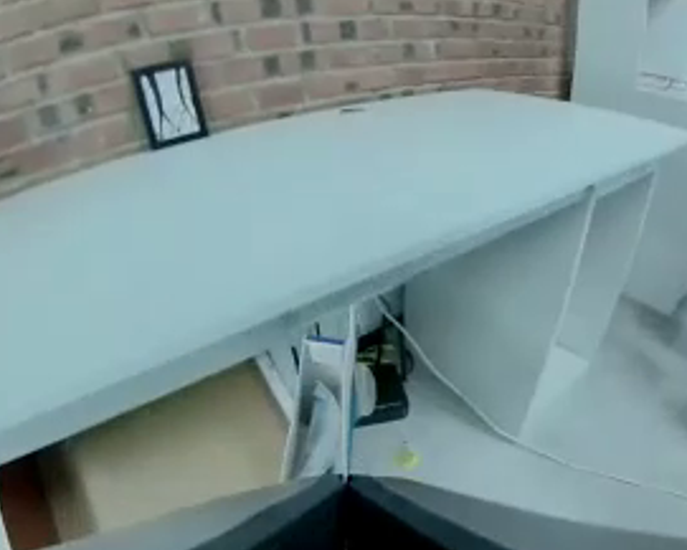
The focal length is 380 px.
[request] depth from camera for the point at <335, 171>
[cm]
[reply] Roughly 45.1 cm.
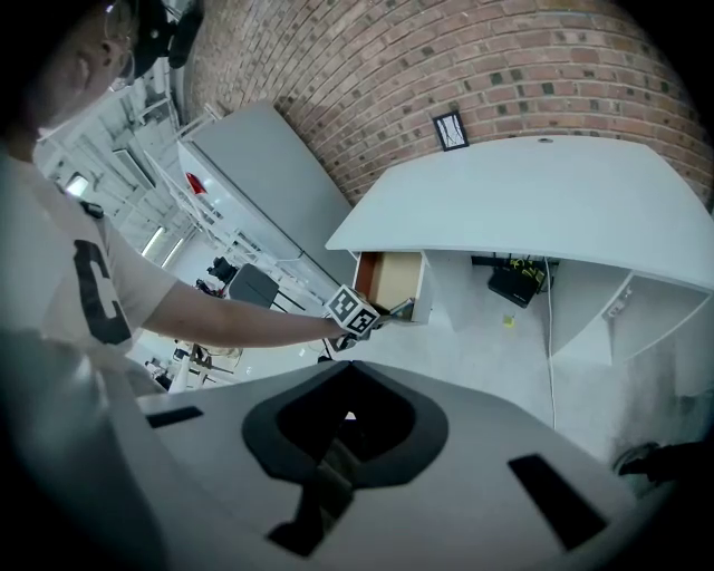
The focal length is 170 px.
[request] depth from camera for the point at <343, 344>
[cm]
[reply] Roughly 40.1 cm.
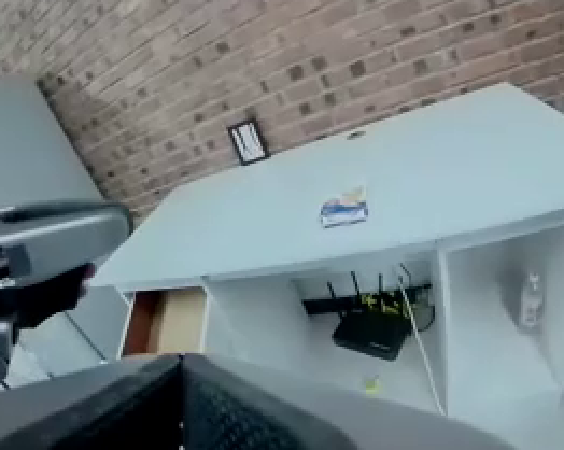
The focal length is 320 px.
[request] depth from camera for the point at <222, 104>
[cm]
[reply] Roughly 108.1 cm.
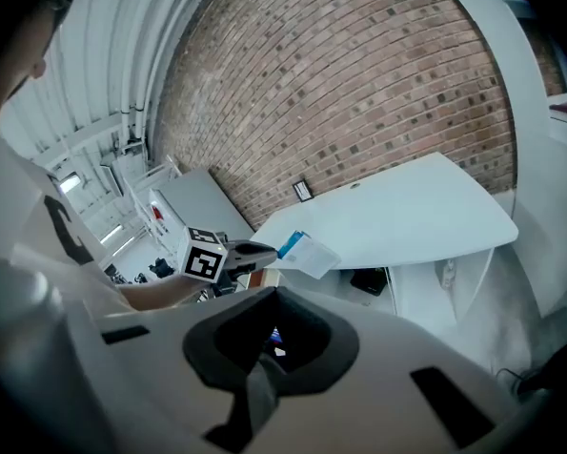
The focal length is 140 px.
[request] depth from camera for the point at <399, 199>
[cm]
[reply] Roughly 44.0 cm.
